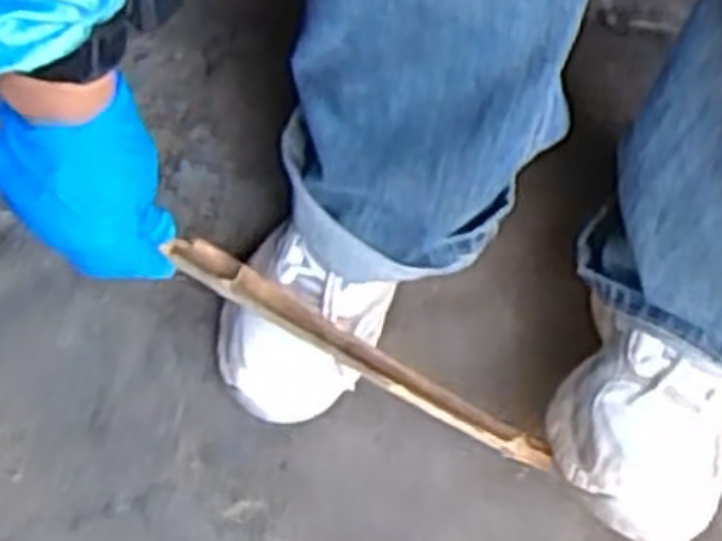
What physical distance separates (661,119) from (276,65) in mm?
397

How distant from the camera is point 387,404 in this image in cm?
76.6

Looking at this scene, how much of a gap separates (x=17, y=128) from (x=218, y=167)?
331 millimetres

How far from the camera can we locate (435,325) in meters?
0.800

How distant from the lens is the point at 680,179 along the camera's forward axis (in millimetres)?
614

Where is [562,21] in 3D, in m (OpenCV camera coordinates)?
(0.088, -0.114, 0.541)

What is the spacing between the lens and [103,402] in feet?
2.452

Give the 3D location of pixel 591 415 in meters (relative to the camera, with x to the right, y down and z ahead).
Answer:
(0.122, 0.079, 0.671)

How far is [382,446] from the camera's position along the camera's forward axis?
2.475ft

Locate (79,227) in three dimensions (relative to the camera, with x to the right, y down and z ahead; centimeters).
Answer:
(-13.9, -2.1, 54.7)

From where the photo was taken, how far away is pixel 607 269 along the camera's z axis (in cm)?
73.3

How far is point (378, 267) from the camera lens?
0.716m

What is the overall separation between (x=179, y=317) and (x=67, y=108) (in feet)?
1.013

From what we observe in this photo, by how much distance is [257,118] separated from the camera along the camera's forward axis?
88.9cm

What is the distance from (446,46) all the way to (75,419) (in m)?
0.353

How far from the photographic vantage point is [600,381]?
682 millimetres

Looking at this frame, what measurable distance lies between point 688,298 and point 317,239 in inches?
8.42
